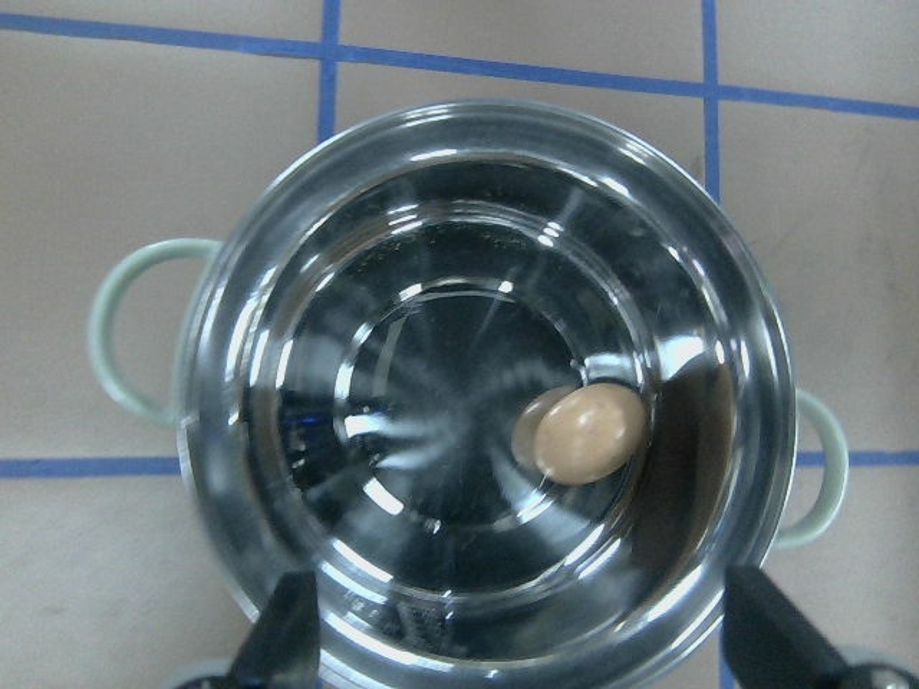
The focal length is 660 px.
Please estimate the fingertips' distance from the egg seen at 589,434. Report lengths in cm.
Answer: 16.2 cm
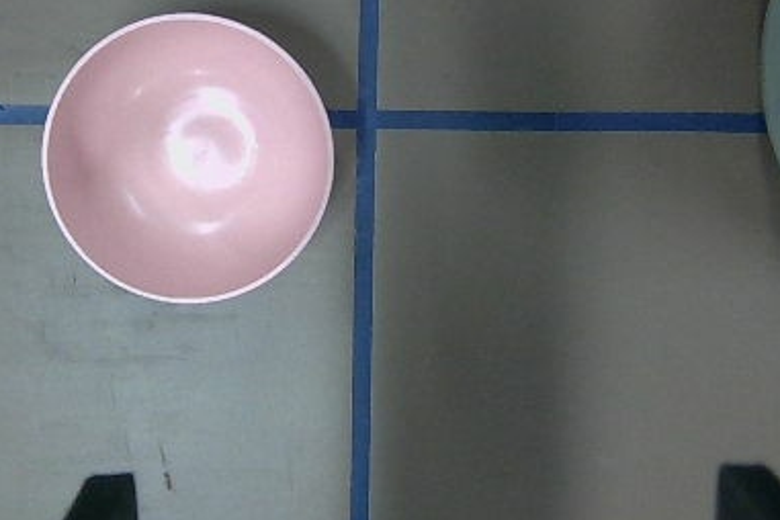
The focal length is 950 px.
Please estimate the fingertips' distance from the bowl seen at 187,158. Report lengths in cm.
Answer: 34.4 cm
